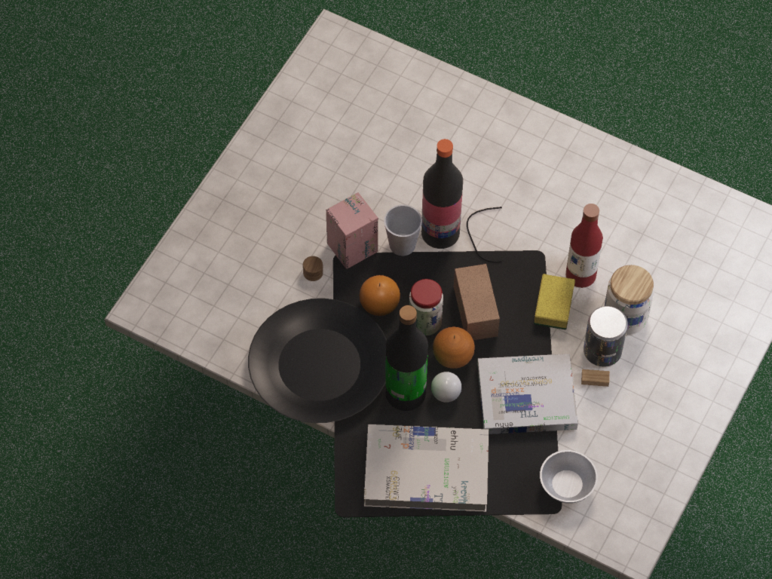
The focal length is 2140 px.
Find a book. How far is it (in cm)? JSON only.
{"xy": [427, 467], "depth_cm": 390.4}
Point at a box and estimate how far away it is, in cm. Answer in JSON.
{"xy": [527, 393], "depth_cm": 398.9}
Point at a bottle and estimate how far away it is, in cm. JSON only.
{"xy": [585, 249], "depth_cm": 402.0}
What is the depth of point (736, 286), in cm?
414.3
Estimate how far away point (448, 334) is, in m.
4.001
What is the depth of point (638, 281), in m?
4.001
